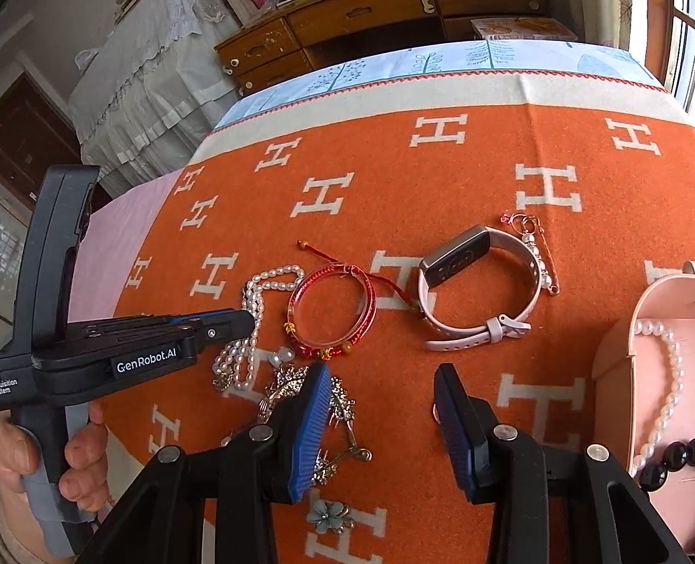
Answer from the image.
the surface at [393, 515] → the surface at [553, 423] length ... 92 mm
depth at the surface at [371, 170] ... 247 mm
estimated 3D distance, the surface at [178, 453] to the surface at [476, 549] ... 137 mm
the surface at [476, 549] z-depth ... 101 mm
less depth (the surface at [178, 453] vs the surface at [553, 423]) ... the surface at [178, 453]
the surface at [393, 515] observed depth ... 126 mm
3D dist the surface at [371, 170] to the surface at [162, 420] ... 272 mm
the surface at [162, 420] observed depth ... 218 mm
